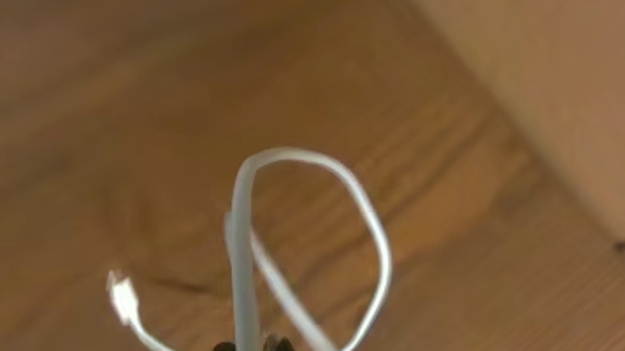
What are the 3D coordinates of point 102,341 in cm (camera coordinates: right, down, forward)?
(-12.4, 9.8, 32.1)

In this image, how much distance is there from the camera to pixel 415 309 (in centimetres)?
36.5

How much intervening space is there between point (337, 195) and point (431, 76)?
0.368 ft

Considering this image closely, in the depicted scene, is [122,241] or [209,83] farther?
[209,83]

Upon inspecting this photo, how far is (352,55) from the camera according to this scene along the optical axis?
40.7 centimetres

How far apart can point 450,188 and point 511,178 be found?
0.146ft

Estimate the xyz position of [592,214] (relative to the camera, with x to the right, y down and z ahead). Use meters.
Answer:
(0.186, 0.027, 0.408)

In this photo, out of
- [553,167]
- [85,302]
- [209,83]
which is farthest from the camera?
[553,167]

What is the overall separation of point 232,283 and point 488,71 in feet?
0.747

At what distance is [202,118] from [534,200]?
22.9cm

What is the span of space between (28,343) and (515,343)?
0.297 meters

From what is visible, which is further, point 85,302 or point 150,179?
point 150,179

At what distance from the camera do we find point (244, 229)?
35.1 centimetres

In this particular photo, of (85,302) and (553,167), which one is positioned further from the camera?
(553,167)

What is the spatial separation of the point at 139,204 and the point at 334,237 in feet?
0.411

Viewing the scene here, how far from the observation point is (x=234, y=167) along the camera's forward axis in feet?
1.203

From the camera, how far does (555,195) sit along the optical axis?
0.407 m

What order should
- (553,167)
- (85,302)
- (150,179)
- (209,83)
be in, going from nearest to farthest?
(85,302) < (150,179) < (209,83) < (553,167)

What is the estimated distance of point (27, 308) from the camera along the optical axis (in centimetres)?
31.7

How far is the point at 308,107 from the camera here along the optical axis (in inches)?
15.31

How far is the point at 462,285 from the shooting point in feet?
1.235

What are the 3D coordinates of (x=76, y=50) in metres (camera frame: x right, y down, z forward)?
(-0.159, -0.085, 0.367)

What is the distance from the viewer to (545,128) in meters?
0.404
